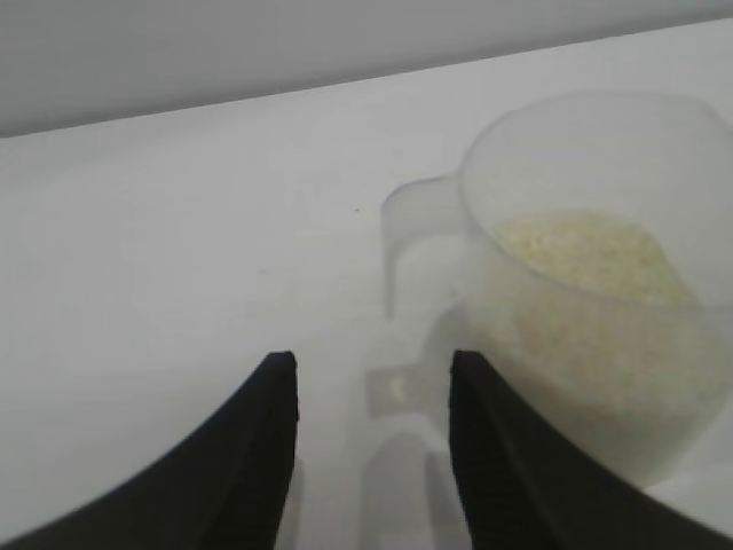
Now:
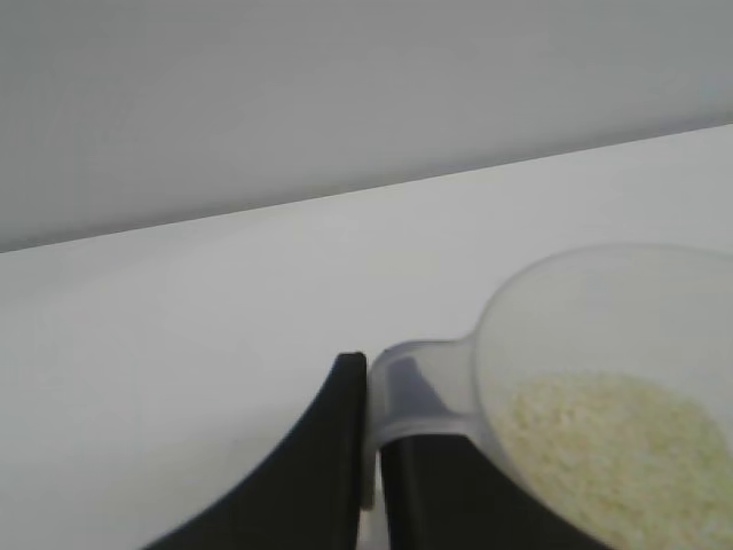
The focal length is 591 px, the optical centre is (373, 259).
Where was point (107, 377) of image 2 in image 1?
[153, 227]
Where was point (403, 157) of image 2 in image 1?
[406, 50]
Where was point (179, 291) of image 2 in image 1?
[207, 163]
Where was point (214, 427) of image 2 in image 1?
[247, 261]
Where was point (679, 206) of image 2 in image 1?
[654, 94]
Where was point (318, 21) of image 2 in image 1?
out of view
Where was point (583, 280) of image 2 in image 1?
[561, 153]
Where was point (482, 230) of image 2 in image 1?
[476, 114]
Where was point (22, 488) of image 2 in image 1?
[94, 303]
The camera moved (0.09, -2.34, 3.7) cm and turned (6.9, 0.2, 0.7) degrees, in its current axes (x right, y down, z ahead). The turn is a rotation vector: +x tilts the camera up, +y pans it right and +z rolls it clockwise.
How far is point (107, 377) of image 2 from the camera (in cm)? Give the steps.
In image 1: (153, 227)
Lens distortion: small
Without the rotation = (153, 227) rotated by (-6.9, -0.2, -0.7) degrees = (150, 301)
Disparity in y = 301 − 377 = -76 px
Pixels from centre = 301 − 259 = 42 px
Depth = (focal length × move down − pixels from centre × move ahead) / disparity = (591 × (-2.34) − 42 × 3.7) / (-76) = (-1382.94 − 155.4) / (-76) = -1538.34 / (-76) = 20.2 cm
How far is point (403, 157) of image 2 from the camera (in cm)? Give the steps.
In image 1: (406, 50)
Lens distortion: small
Without the rotation = (406, 50) rotated by (-6.9, -0.2, -0.7) degrees = (401, 127)
Disparity in y = 127 − 157 = -30 px
Pixels from centre = 127 − 259 = -132 px
Depth = (focal length × move down − pixels from centre × move ahead) / disparity = (591 × (-2.34) − (-132) × 3.7) / (-30) = (-1382.94 − (-488.4)) / (-30) = -894.54 / (-30) = 29.8 cm
